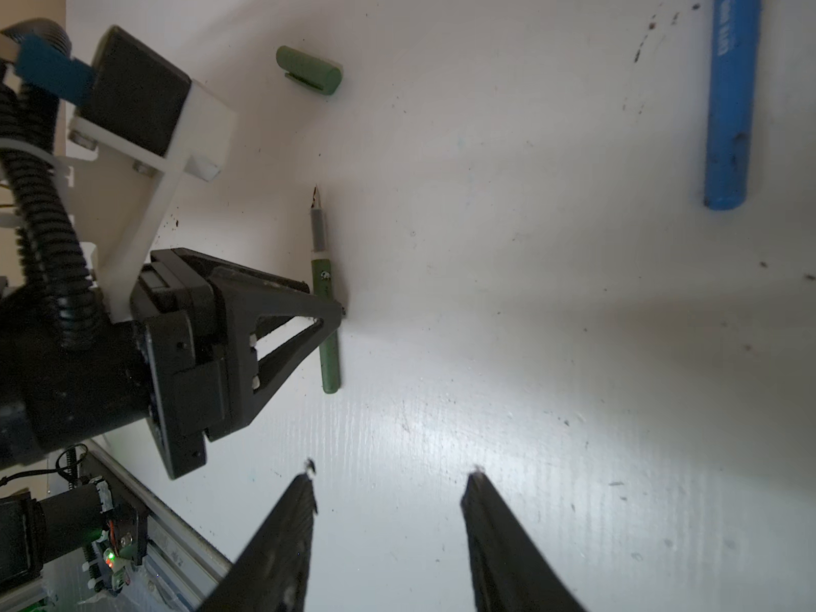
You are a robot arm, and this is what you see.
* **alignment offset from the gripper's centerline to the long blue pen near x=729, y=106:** 11 cm right, 9 cm up.
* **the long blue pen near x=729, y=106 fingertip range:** 16 cm.
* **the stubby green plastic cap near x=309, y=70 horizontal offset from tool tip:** 5 cm left.
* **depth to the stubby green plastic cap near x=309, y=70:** 22 cm.
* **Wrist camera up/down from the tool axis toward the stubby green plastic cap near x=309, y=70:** Up.
